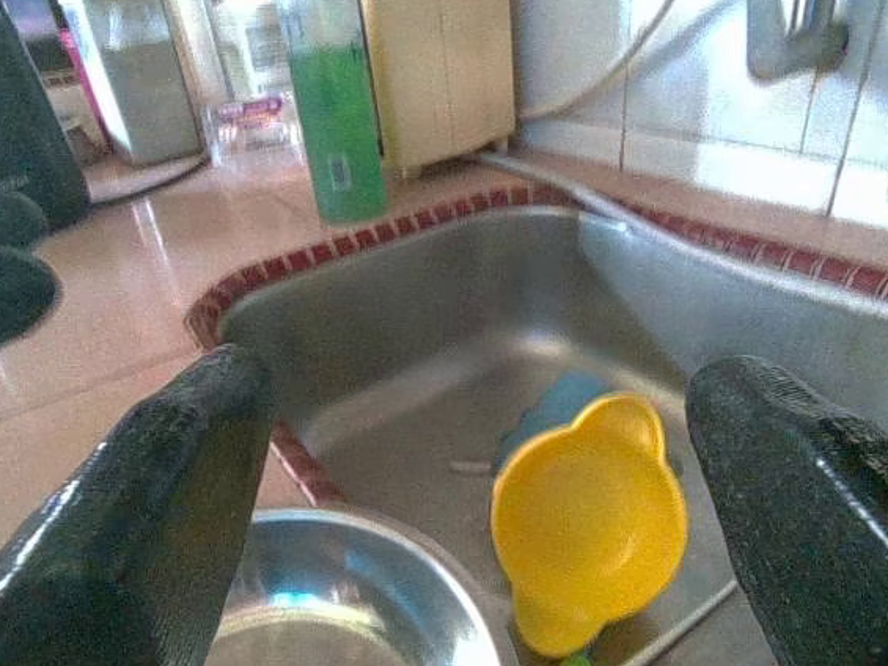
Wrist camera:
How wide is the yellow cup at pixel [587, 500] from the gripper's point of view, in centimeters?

roughly 10.5 centimeters

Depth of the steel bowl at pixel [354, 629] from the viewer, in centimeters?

roughly 19.7 centimeters

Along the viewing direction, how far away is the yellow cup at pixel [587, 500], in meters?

roughly 0.357 meters

